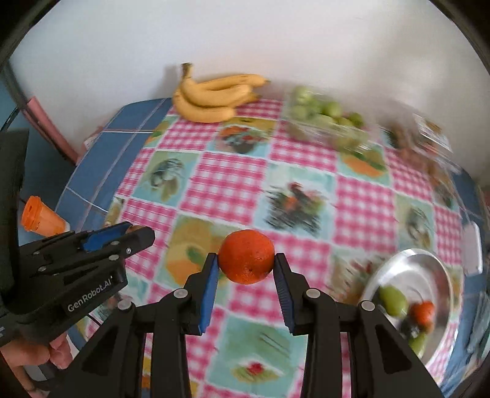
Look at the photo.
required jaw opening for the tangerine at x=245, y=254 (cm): 3.5
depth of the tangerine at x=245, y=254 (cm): 10.8
